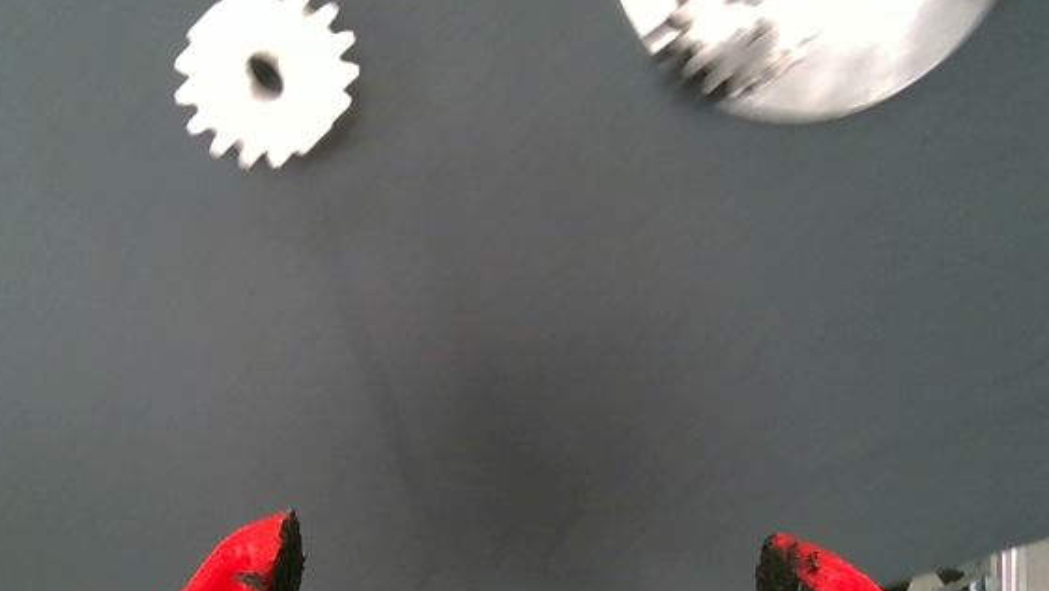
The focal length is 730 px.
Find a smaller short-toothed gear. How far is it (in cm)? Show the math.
Position in the image: (266, 72)
Edges: (206, 12), (325, 131)
Size in the image = √((325 - 206)² + (131 - 12)²) = 168 px
Physical size ≈ 5.0 cm
Distance = focal length · physical size / size in the image = 730 · 5.0 / 168 = 21.7 cm
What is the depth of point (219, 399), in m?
0.284
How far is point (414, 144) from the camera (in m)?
0.262
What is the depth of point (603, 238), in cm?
27.3
